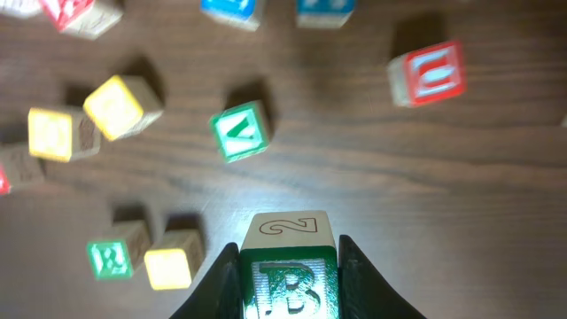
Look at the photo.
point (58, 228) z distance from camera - 0.241 m
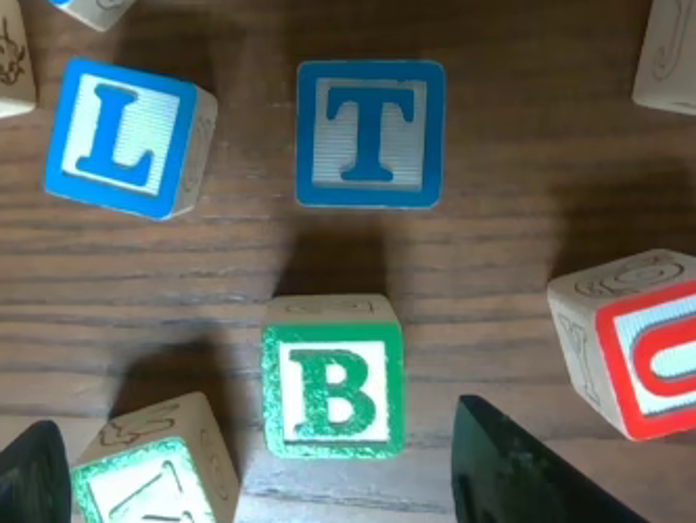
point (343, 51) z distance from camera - 0.168 m
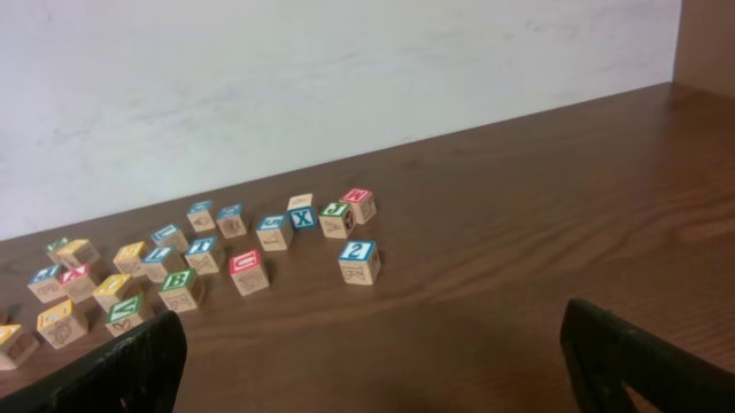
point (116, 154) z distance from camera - 0.584 m
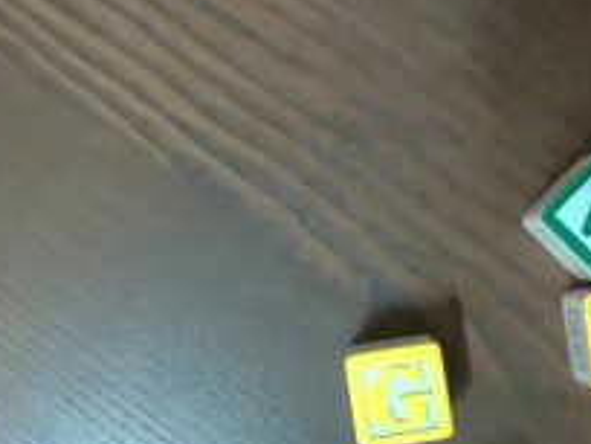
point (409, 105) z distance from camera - 0.327 m
